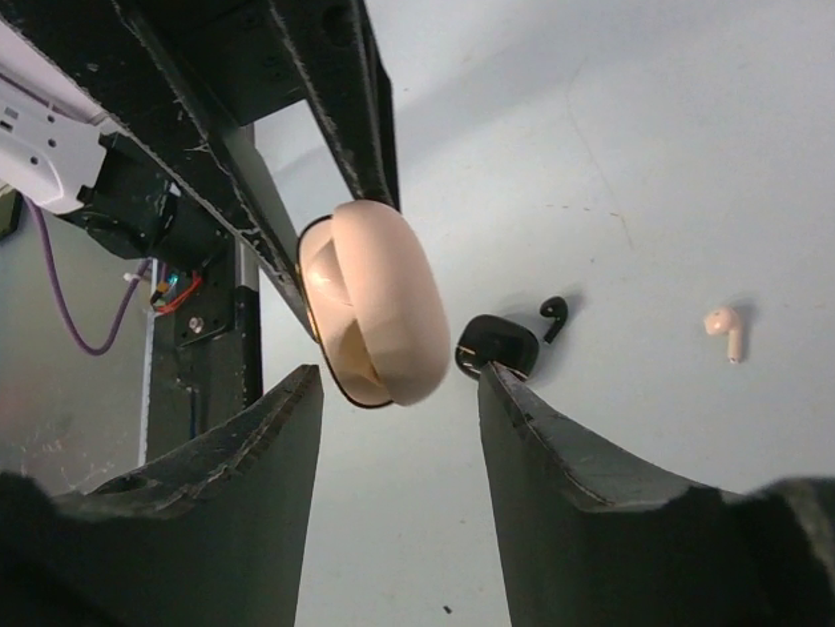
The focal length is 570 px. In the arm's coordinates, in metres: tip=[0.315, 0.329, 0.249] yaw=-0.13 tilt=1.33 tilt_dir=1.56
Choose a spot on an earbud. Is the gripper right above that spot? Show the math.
Earbud: at (723, 321)
Going straight down, the gripper lands at: (400, 375)
Offset right in the image ≈ 0.094 m
Offset up in the image ≈ 0.078 m
Image right, in the arm's axes = (cos(yaw), sin(yaw)) = (cos(-0.13), sin(-0.13)) = (0.992, -0.130)
Image up, in the arm's axes = (-sin(yaw), cos(yaw)) = (0.130, 0.992)
Move = offset right * image right + offset up * image up = 0.094 * (0.992, -0.130) + 0.078 * (0.130, 0.992) = (0.103, 0.065) m
New position = tip + move = (0.315, 0.329) + (0.103, 0.065) = (0.418, 0.394) m
Distance to move = sqrt(0.103^2 + 0.065^2) = 0.122 m
Lined up (within 0.02 m)? 0.122 >= 0.02, so no
